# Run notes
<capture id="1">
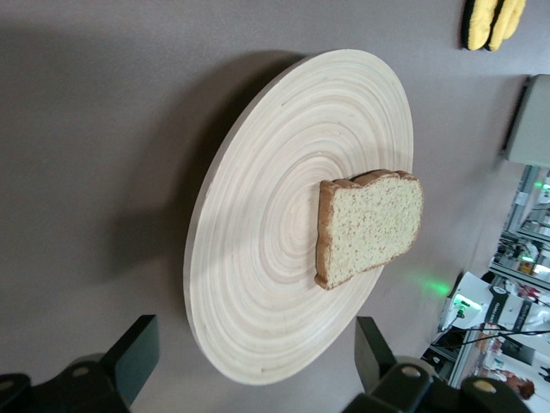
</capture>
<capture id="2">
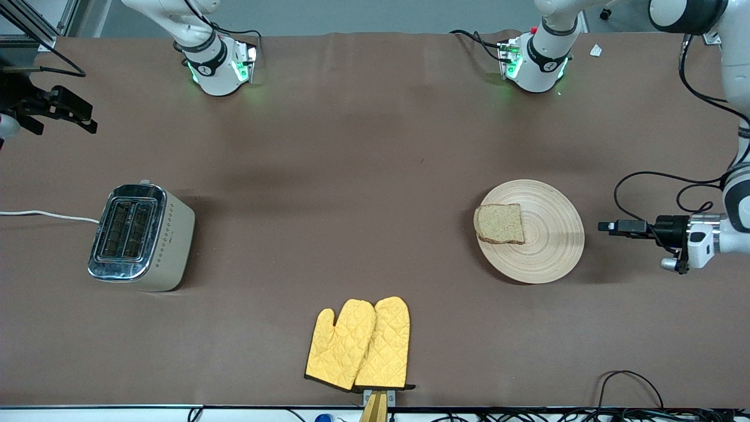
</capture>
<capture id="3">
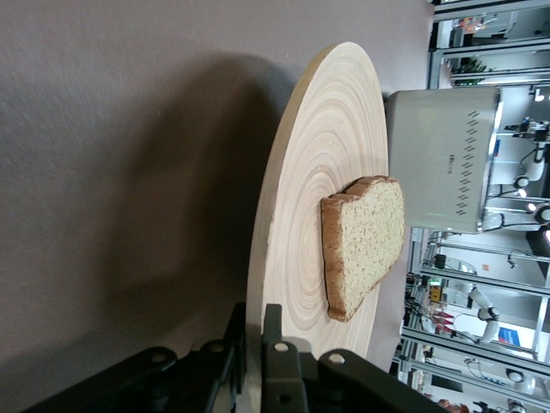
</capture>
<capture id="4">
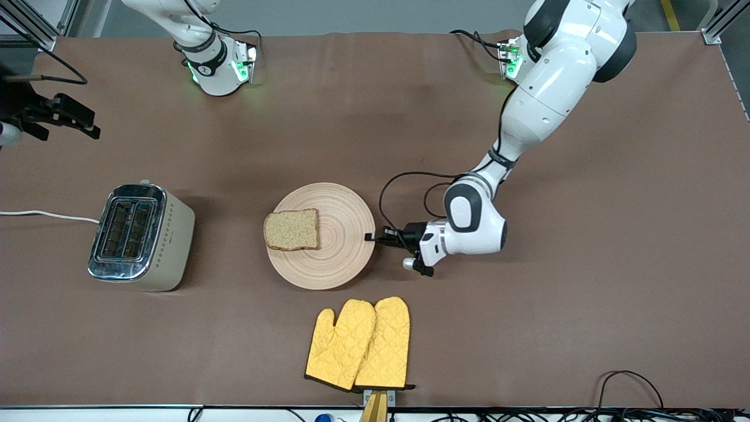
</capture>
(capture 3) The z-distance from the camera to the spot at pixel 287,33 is 0.25 m.
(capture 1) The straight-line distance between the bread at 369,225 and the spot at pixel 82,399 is 0.31 m.
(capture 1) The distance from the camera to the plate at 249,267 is 0.28 m.
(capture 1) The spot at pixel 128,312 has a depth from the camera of 0.23 m.
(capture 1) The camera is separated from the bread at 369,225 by 0.36 m.
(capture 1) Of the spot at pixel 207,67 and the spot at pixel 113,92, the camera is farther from the spot at pixel 207,67.
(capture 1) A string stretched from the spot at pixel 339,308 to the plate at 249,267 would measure 0.16 m.
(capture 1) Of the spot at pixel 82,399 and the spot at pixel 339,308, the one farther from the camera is the spot at pixel 339,308.
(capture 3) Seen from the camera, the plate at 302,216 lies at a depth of 0.23 m.
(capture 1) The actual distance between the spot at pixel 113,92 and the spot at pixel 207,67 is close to 0.06 m.
